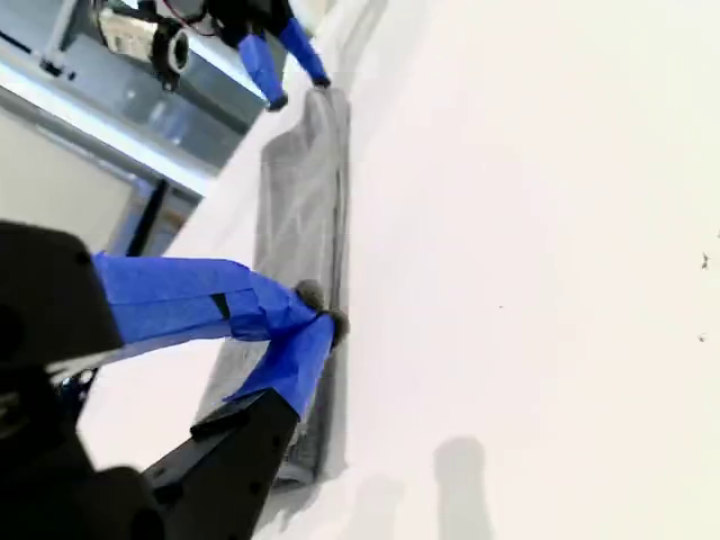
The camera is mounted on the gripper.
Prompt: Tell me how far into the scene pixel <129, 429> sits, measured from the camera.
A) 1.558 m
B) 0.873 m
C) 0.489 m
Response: C) 0.489 m

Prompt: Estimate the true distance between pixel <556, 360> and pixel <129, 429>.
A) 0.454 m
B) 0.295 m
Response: A) 0.454 m

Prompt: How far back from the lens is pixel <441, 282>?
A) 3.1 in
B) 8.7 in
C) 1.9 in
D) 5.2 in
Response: B) 8.7 in

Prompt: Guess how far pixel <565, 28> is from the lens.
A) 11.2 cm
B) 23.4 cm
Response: B) 23.4 cm

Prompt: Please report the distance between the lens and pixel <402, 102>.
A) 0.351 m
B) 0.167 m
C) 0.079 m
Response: A) 0.351 m

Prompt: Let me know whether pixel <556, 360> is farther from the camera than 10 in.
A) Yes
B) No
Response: B) No

